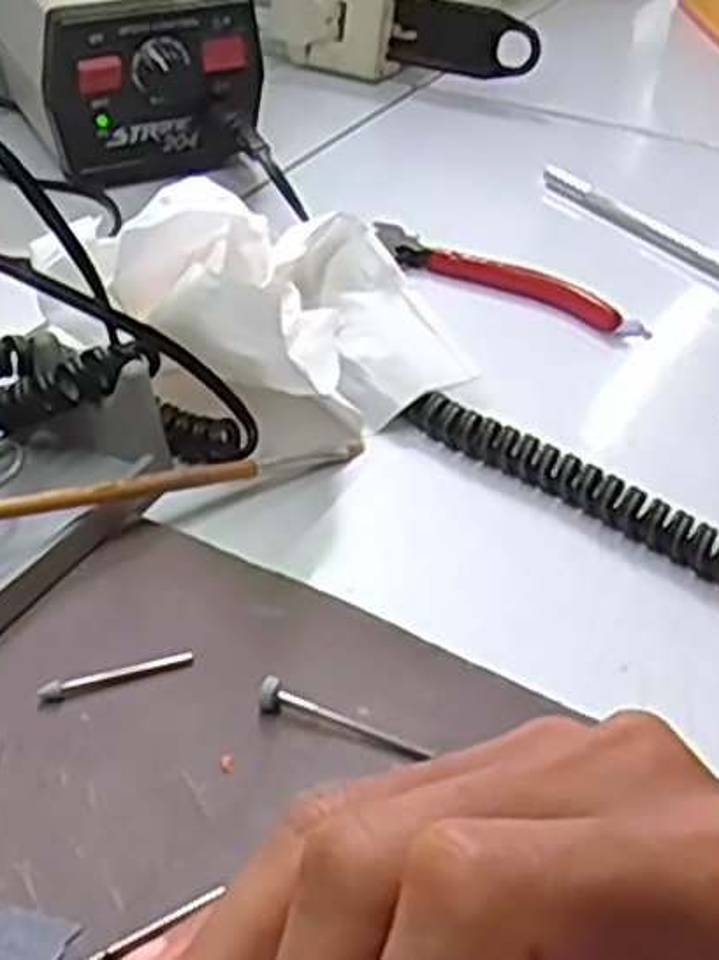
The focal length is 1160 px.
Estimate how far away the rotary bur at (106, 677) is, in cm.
31.0
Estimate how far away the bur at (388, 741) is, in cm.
29.7
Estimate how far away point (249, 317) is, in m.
0.37
